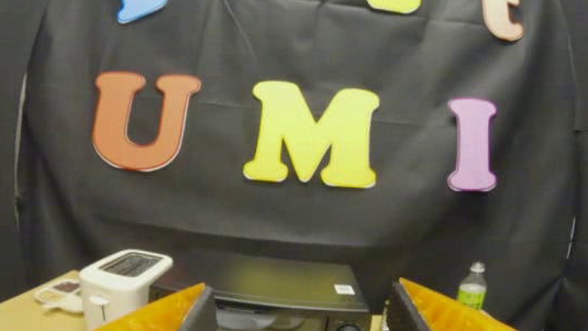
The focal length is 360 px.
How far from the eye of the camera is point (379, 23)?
0.938 m

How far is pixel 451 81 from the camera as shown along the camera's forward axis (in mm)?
927

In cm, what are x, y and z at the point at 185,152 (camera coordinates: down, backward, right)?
(-3.7, -88.2, -27.6)

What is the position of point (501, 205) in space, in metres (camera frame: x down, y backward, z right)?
(0.132, -0.896, 0.588)

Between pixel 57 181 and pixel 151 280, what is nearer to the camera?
pixel 151 280

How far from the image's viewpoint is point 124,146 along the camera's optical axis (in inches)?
34.27

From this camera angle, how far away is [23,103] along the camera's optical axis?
82.7cm

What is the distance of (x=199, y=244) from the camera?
0.846 metres

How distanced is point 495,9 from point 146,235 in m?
1.302

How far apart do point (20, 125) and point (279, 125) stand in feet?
2.556

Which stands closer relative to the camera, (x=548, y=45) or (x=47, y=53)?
(x=47, y=53)

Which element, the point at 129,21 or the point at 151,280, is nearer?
the point at 151,280

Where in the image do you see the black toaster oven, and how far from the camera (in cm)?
(284,326), 45.2 cm

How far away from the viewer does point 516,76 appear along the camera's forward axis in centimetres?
90.6

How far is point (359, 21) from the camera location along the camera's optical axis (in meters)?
0.936

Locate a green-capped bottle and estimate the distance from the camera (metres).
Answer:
(472, 286), 0.601 metres

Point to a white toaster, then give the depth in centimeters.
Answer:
(121, 285), 48.7 centimeters

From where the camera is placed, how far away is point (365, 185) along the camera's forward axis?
88.8cm

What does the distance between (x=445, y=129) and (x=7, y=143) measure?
122.8 cm

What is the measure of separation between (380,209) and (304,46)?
53.3cm
